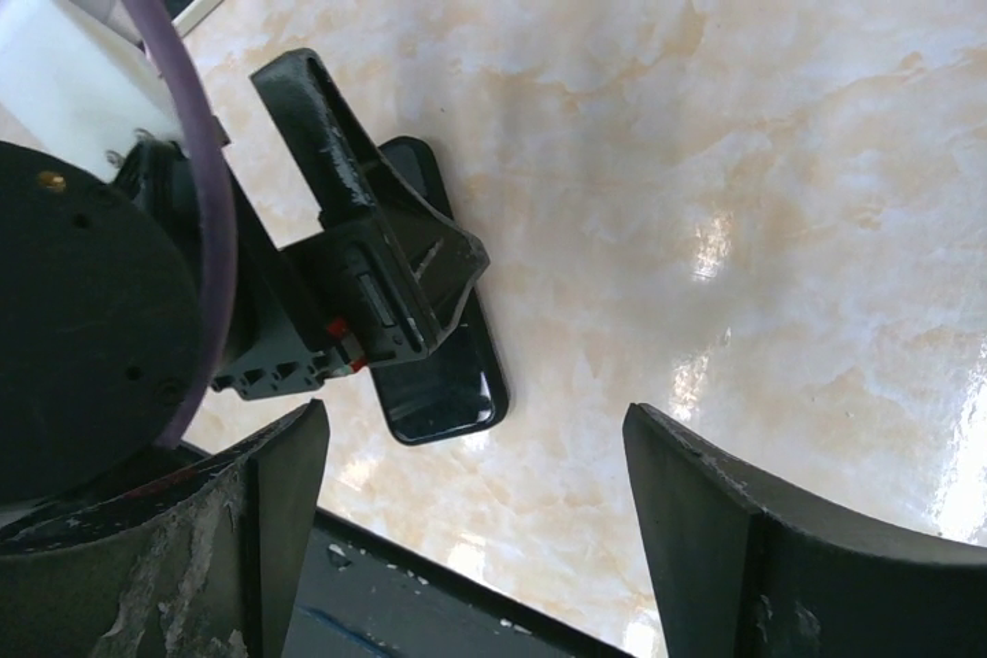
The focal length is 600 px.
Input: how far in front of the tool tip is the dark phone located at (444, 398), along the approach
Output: Around 4 in
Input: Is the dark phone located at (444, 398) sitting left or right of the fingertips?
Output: Left
